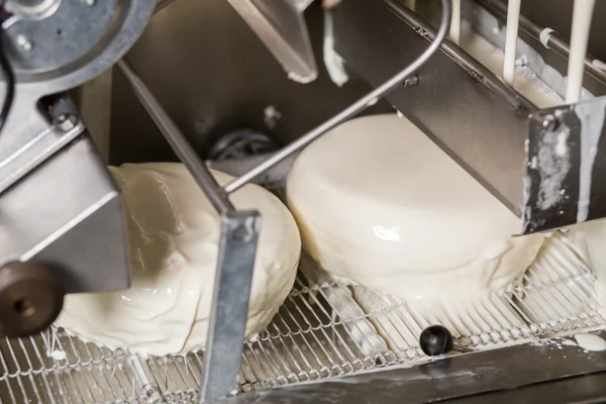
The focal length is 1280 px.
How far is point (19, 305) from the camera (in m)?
0.819
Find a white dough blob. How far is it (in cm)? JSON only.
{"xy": [402, 213], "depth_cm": 105.0}
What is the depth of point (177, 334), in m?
0.998
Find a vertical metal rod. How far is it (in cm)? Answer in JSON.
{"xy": [178, 140], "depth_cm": 88.0}
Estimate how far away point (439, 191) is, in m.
1.076
